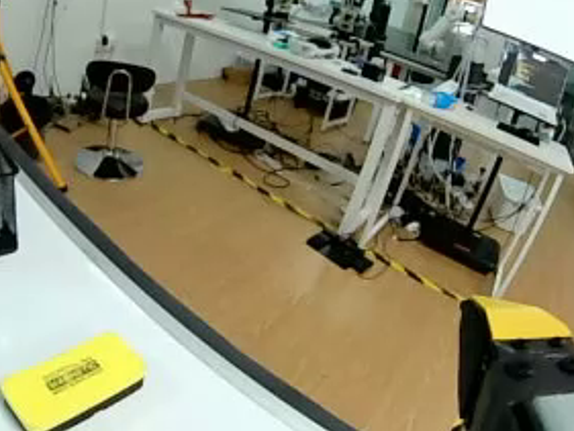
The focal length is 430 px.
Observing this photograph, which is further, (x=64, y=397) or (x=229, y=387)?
(x=229, y=387)

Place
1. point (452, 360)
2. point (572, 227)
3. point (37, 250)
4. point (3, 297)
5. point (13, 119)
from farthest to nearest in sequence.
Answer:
point (572, 227) > point (13, 119) > point (452, 360) > point (37, 250) > point (3, 297)

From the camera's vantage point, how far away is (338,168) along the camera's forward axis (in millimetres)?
2489

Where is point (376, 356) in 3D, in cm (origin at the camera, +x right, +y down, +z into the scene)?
(33.0, 51.5, 147.8)

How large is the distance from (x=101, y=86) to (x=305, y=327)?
128.4cm

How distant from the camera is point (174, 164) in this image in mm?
2306

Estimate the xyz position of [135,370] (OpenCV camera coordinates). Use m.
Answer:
(-0.109, 0.124, 0.302)

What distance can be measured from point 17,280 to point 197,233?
148.9 cm

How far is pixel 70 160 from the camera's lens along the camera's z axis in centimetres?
204.7

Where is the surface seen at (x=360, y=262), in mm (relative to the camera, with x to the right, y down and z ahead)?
(333, 219, 1934)

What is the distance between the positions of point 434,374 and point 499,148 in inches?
34.15

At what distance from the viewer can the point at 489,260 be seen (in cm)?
211.7

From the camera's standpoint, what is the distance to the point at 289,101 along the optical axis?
3.840 m

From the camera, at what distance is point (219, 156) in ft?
8.349

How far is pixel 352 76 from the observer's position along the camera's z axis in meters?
1.814

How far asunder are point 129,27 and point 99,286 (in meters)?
2.943

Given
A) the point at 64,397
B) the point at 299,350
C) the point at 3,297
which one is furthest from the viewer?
the point at 299,350

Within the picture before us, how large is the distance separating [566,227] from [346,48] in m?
2.275

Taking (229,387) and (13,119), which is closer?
(229,387)

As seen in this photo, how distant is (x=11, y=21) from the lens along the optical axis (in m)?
1.999

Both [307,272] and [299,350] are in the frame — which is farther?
[307,272]

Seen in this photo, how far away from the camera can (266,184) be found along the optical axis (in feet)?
7.834

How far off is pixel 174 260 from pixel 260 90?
8.451 ft
